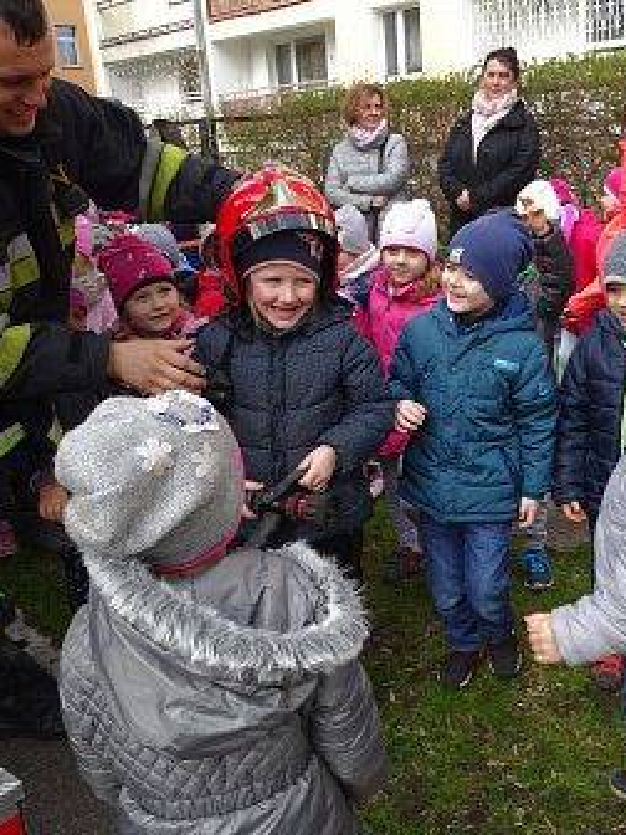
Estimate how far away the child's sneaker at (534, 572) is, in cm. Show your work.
Edges: (536, 547), (536, 591)
True span across the line of sight ~ 18.6 cm
Span in pixels = 591 - 547 = 44 px
Focal length ~ 900 px
Depth = focal length * true span / span in pixels = 900 * 18.6 / 44 = 380.5 cm
